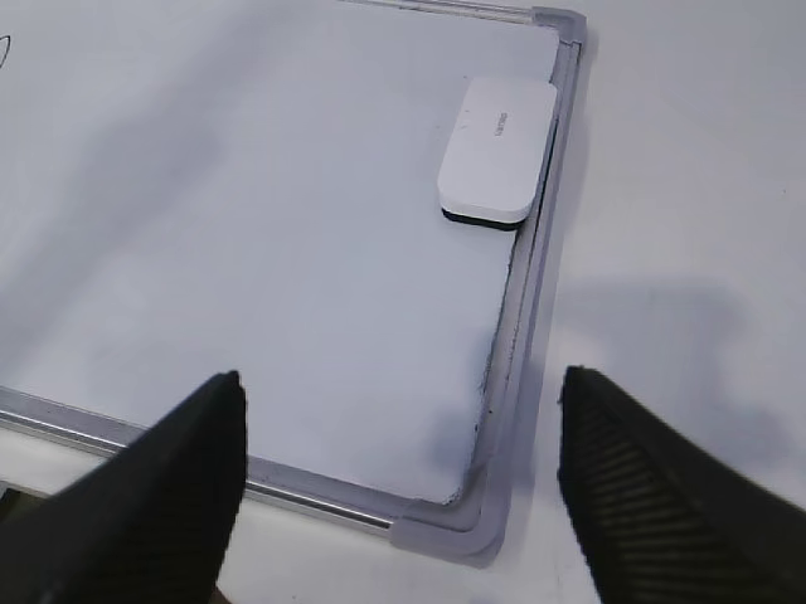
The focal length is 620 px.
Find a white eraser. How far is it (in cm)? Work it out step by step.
Pixel: (488, 179)
Edge pixels: (451, 138), (543, 161)
Size in the image = sqrt((543 - 451)**2 + (161 - 138)**2) = 95 px
True size ~ 6.2 cm
Distance from the camera = focal length * true size / size in the image = 620 * 6.2 / 95 = 40.5 cm
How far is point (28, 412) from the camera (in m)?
0.334
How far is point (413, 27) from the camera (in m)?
0.546
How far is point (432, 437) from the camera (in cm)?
31.7
